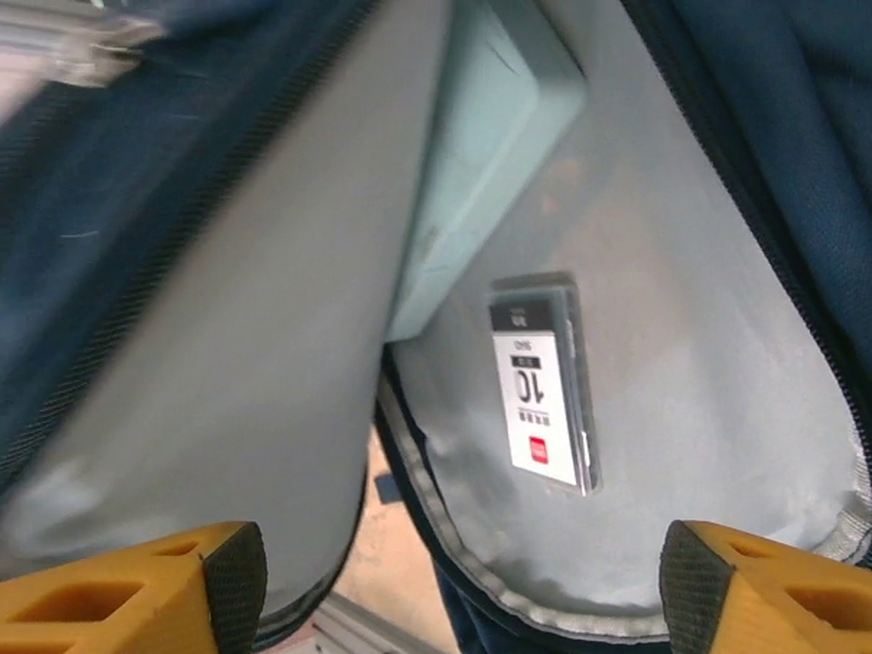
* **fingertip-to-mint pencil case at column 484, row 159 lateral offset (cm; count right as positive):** +0.6
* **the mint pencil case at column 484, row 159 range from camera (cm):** 20.5
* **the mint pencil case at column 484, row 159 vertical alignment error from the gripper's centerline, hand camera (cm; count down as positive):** -4.4
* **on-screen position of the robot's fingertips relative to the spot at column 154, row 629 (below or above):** above
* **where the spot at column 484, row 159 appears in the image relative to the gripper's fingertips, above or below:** above
